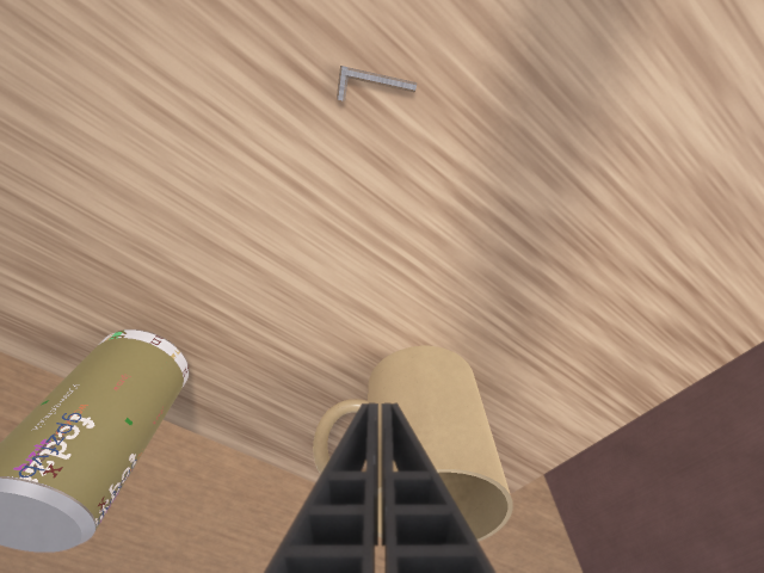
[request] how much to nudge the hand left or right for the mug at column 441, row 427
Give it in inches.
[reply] right: 1.4 in
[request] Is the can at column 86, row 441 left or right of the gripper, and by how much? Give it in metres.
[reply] left: 0.160 m
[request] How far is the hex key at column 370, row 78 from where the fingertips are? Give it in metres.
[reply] approx. 0.173 m
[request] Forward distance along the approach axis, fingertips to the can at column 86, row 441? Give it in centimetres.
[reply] approx. 7.1 cm
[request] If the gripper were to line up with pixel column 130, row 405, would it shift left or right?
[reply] left
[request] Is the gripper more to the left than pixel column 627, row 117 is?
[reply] yes
